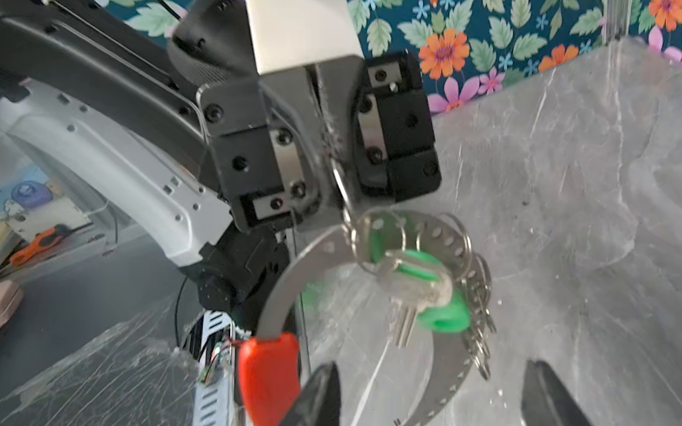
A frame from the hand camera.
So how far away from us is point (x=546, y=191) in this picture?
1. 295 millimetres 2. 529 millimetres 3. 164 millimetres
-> 2
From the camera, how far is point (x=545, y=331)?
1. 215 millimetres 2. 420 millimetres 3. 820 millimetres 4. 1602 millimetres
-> 2
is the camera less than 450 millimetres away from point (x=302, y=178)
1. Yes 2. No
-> 1
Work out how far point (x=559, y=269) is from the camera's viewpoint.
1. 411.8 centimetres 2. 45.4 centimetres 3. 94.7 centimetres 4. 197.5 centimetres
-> 2
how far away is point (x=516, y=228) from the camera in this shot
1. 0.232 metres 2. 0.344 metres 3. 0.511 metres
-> 3
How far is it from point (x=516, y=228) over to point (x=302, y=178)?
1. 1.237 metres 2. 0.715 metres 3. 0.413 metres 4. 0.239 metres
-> 3
